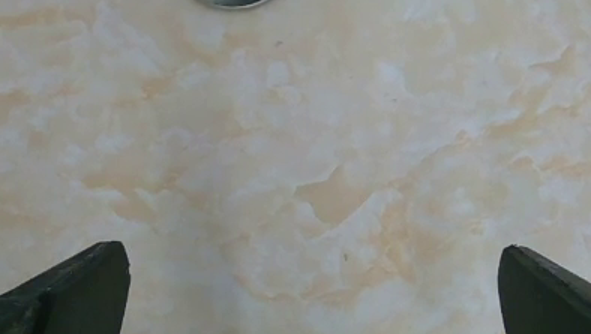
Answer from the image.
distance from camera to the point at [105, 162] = 38 centimeters
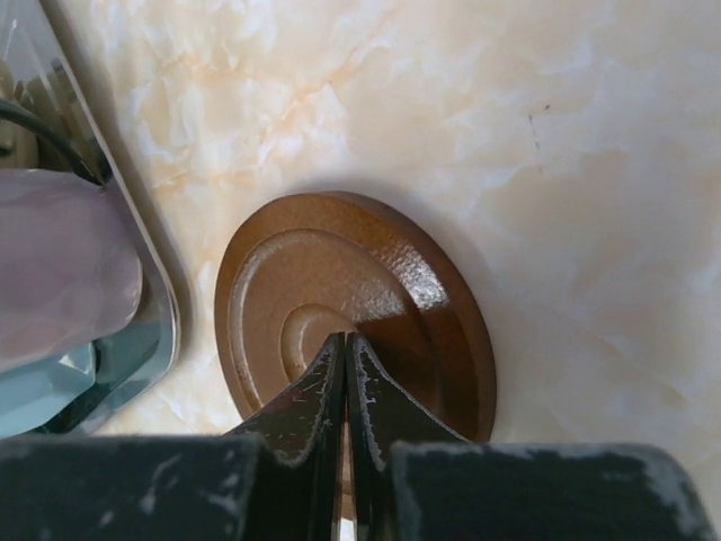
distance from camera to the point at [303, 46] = 15 centimeters
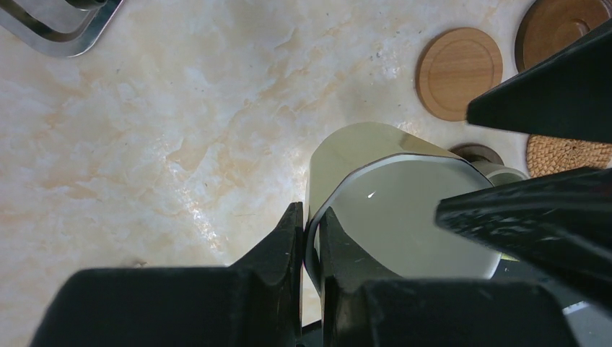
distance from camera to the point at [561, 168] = 35 centimeters
